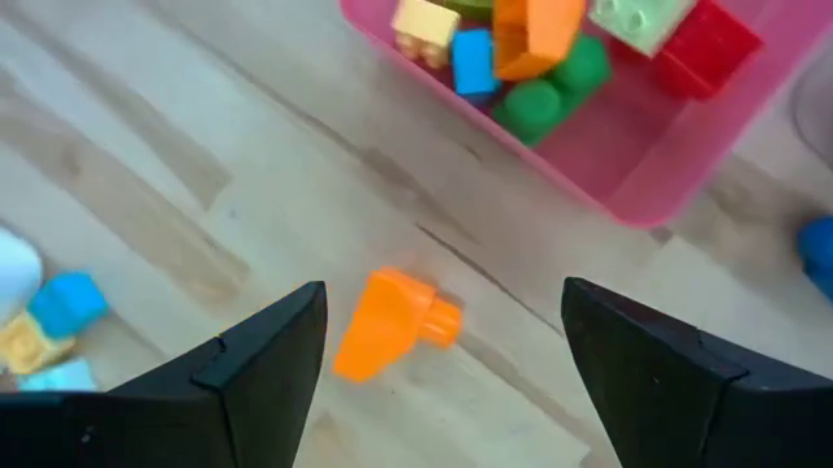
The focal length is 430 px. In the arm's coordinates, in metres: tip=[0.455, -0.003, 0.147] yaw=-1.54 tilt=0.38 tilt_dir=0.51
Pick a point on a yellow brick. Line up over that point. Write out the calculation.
Yellow brick: at (30, 351)
Where the gripper would land: (477, 257)
Error right in the image ≈ -0.288 m
Error up in the image ≈ -0.064 m
Image right, in the arm's axes = (cos(yaw), sin(yaw)) = (cos(-1.54), sin(-1.54)) = (0.031, -1.000)
Image up, in the arm's axes = (-sin(yaw), cos(yaw)) = (1.000, 0.031)
Move = error right × image right + error up × image up = -0.288 × (0.031, -1.000) + (-0.064) × (1.000, 0.031) = (-0.073, 0.286) m
Target = tip + move = (0.455, -0.003) + (-0.073, 0.286) = (0.382, 0.283) m
Length of the move = √((-0.073)² + 0.286²) = 0.295 m
Already lined up (within 0.02 m)? 0.295 ≥ 0.02, so no
